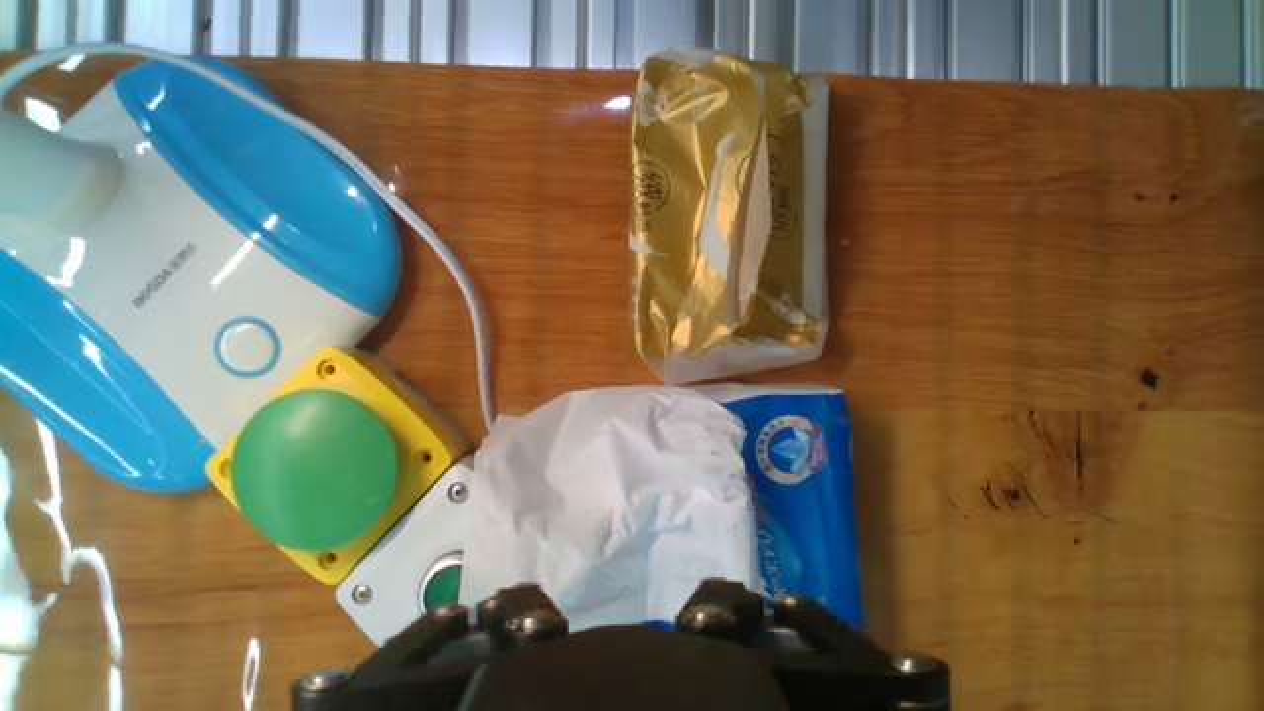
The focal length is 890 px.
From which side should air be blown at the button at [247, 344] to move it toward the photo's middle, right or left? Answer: Left.
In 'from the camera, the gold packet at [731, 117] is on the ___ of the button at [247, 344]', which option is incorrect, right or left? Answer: Left.
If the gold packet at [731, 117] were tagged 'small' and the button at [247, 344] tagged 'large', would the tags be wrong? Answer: Yes.
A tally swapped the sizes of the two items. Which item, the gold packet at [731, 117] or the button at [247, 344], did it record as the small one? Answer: The gold packet.
